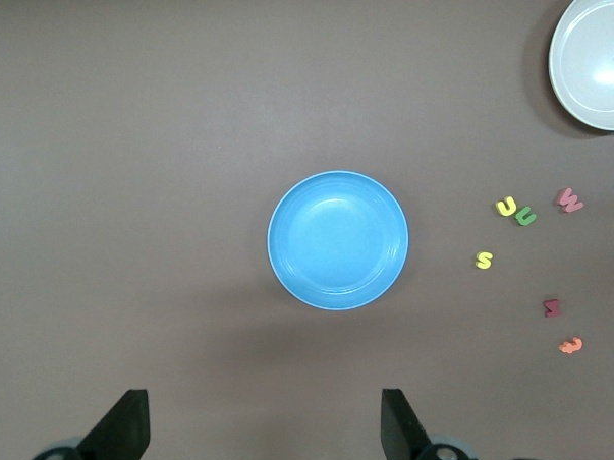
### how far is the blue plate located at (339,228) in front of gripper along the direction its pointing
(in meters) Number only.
0.412

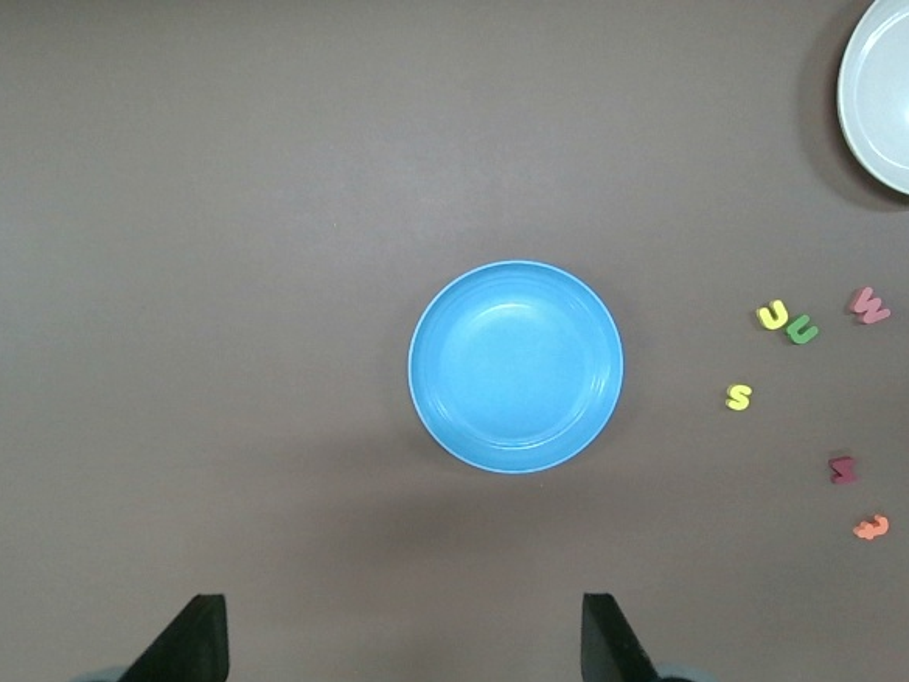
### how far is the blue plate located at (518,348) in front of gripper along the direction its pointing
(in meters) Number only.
0.412

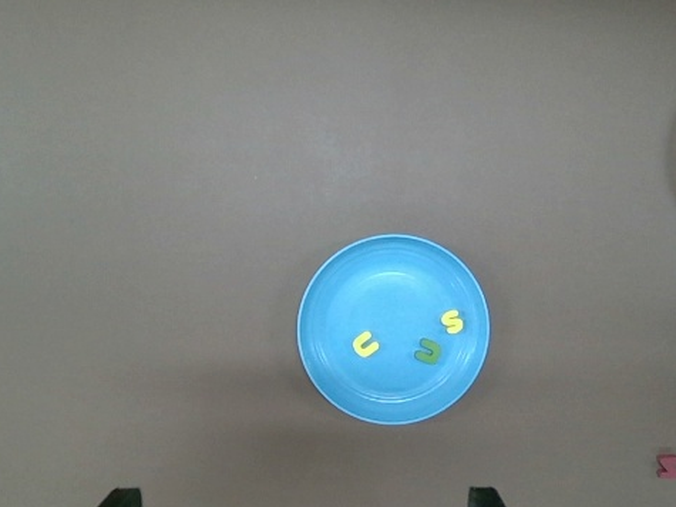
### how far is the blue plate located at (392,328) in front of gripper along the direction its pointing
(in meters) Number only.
0.422

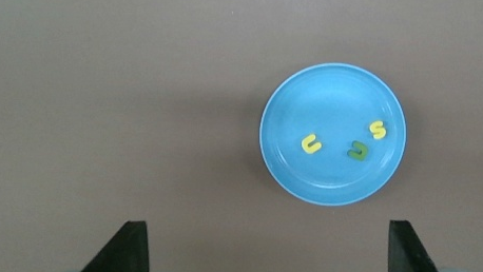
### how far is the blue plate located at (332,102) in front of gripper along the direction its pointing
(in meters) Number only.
0.402

